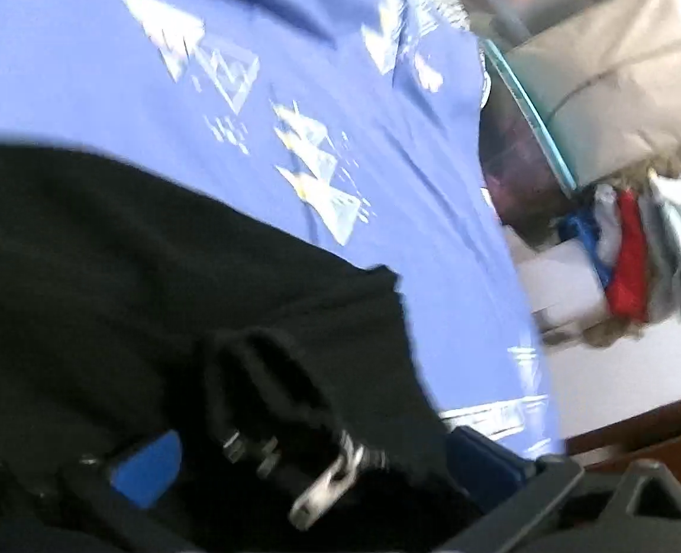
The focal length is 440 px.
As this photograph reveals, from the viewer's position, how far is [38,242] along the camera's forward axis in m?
0.14

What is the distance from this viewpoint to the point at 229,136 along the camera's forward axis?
0.898 feet

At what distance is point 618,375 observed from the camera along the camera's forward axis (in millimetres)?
1293

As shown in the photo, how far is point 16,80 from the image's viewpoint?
180 mm

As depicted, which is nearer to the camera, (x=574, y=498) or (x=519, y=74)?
(x=574, y=498)

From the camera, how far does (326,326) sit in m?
0.23

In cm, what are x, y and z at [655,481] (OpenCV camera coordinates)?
(7.4, 4.4, 7.4)

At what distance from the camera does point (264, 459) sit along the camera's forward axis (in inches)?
5.03

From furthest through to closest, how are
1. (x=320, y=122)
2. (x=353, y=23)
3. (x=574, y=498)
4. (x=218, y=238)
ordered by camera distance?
(x=353, y=23)
(x=320, y=122)
(x=218, y=238)
(x=574, y=498)

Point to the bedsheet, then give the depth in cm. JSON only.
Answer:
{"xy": [13, 59], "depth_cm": 18.3}

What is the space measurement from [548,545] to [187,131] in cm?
26.5

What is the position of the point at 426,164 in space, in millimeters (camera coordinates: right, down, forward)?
(101, -133, 502)

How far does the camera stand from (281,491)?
0.406ft

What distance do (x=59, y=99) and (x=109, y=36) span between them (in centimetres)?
8.0

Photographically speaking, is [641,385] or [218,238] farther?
[641,385]

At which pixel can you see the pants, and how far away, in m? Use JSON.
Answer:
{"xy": [43, 278], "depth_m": 0.135}

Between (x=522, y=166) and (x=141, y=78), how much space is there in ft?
2.06

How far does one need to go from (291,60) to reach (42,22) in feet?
0.79

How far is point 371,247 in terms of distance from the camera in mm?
335
